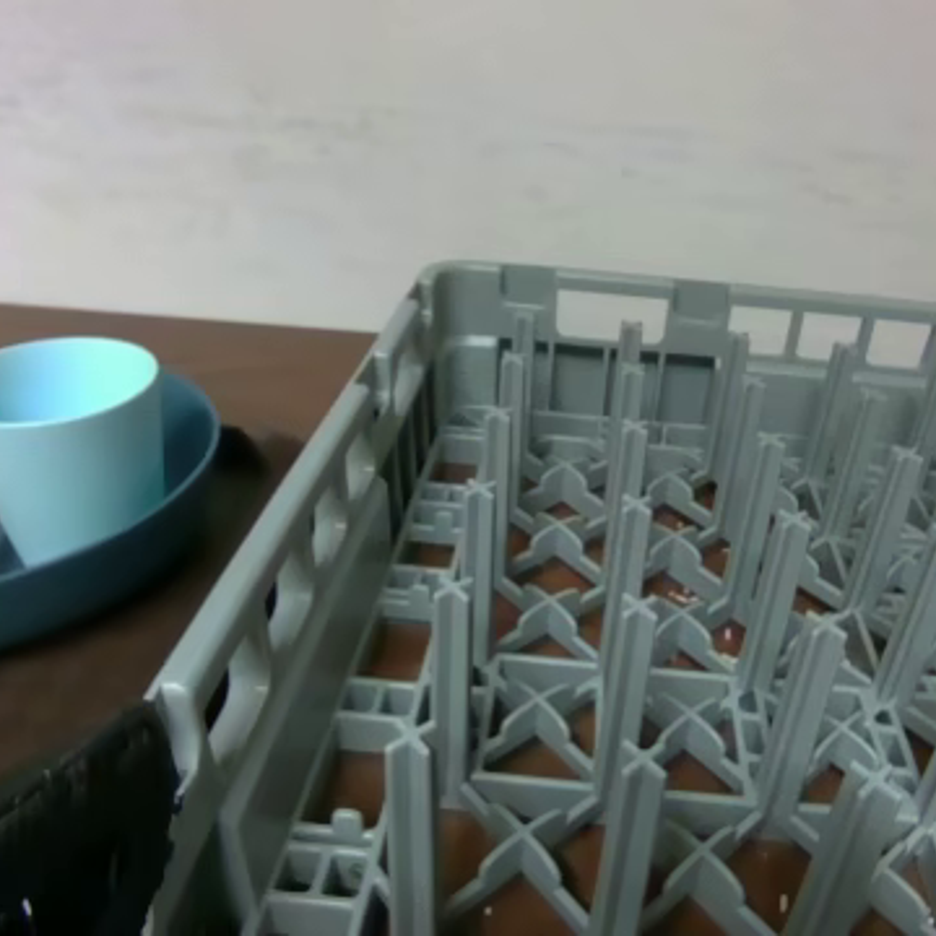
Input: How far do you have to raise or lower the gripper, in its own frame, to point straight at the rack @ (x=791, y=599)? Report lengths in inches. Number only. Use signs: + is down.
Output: 3.7
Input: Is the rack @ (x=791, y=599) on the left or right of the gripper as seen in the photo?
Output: right
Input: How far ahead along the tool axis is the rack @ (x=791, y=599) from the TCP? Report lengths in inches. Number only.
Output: 7.0
